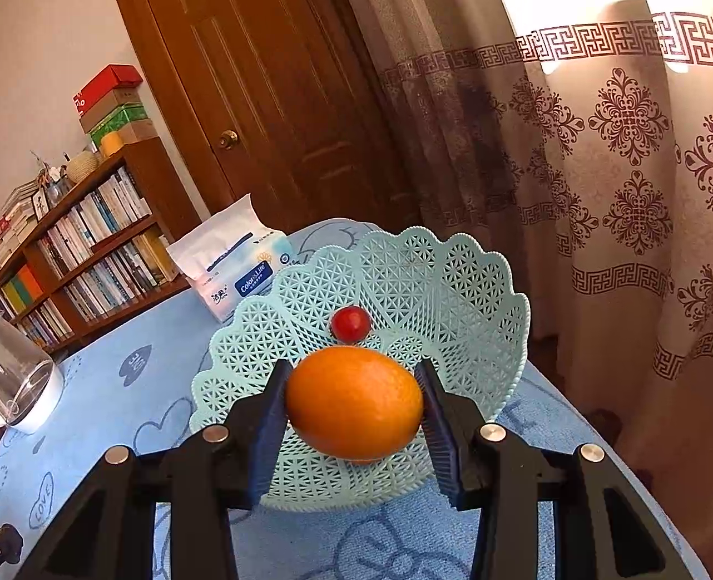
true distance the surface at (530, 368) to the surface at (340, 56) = 1.158 m.
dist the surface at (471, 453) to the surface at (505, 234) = 0.870 m.
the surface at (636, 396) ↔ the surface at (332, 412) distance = 0.799 m.
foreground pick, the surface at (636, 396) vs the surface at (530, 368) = The surface at (530, 368).
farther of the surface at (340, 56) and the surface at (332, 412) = The surface at (340, 56).
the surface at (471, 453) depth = 0.072 m.
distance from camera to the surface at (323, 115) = 1.079 m.
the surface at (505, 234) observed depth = 0.838 m.
